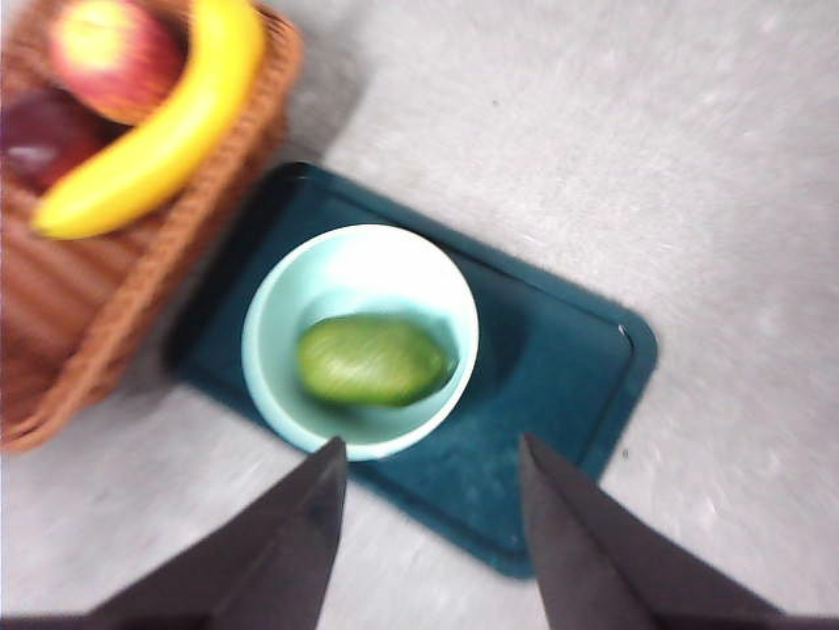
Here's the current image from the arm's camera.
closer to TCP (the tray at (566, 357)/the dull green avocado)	dull green avocado
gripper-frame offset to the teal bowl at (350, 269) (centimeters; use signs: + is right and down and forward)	-5, 3, 22
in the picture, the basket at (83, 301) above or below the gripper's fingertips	above
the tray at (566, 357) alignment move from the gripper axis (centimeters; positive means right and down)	8, 7
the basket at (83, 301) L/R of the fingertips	left
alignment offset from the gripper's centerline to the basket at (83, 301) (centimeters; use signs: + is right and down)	-23, 6
